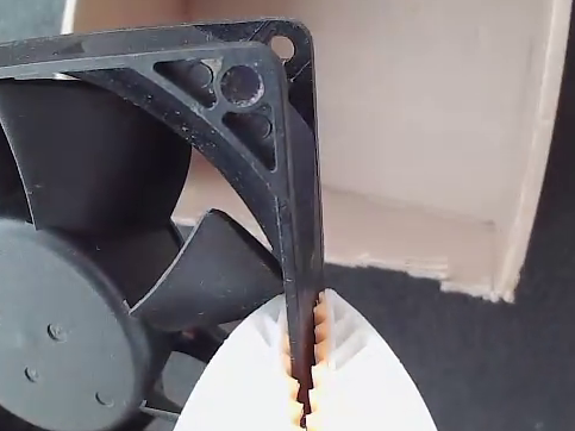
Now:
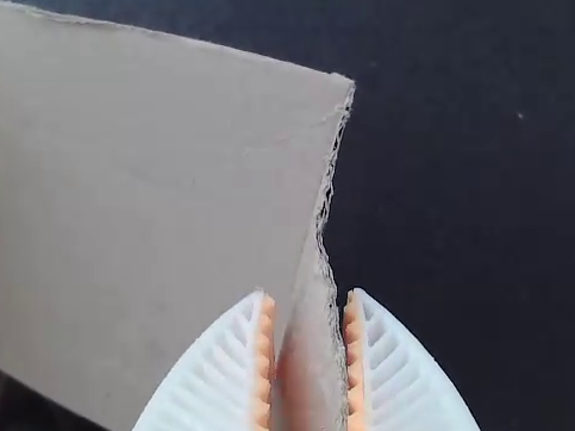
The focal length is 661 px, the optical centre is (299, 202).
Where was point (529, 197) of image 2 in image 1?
out of view
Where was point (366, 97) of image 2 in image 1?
out of view
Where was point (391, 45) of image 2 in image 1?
out of view
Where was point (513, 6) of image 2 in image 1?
out of view
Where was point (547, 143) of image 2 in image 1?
out of view
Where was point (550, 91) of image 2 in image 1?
out of view
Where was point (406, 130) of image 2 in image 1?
out of view
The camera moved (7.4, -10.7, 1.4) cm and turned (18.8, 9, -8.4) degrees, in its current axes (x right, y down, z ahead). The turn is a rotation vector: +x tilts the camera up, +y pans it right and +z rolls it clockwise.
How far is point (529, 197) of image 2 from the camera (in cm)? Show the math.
In image 1: out of view, so can't triangulate
Estimated depth ≈ 27.7 cm
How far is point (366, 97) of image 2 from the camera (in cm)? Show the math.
In image 1: out of view, so can't triangulate
Estimated depth ≈ 29.8 cm
